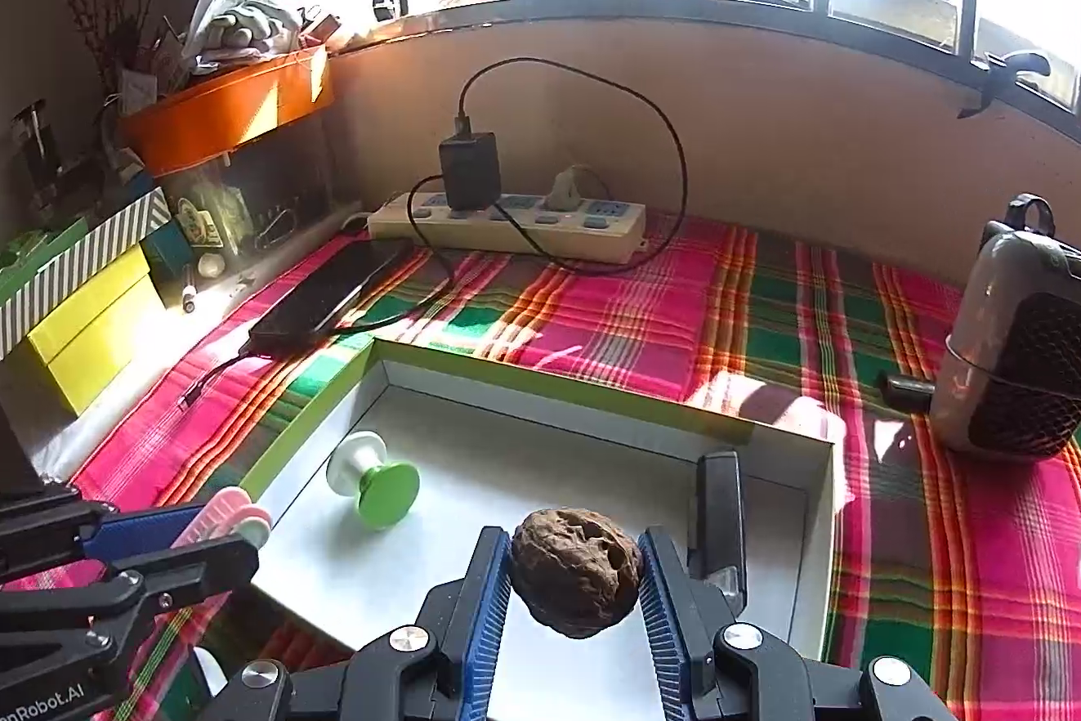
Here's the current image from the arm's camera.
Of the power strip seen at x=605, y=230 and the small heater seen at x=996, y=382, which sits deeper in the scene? The power strip.
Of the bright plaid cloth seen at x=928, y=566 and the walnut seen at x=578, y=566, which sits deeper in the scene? The bright plaid cloth.
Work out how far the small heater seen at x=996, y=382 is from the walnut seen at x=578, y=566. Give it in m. I get 0.236 m.
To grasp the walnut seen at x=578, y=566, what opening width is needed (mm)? Looks like 28 mm.
